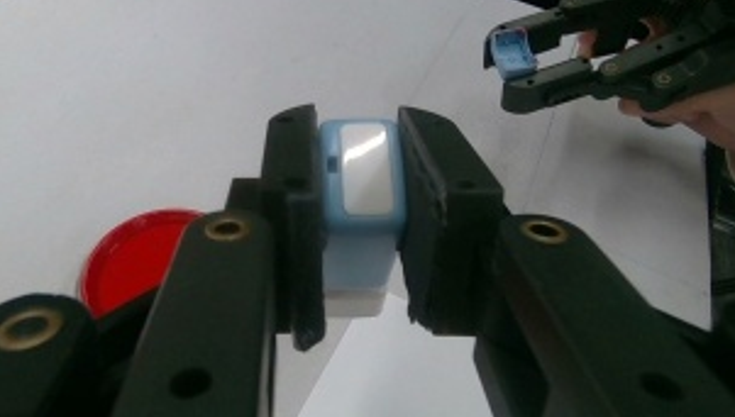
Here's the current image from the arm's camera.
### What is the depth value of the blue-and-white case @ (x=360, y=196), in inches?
4.0

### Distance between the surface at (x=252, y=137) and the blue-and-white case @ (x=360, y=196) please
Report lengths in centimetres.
22.4

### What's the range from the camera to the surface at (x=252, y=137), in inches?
12.3

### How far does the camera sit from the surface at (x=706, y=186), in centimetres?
37.2

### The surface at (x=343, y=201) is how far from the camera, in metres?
0.101

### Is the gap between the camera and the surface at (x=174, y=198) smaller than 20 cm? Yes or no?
No

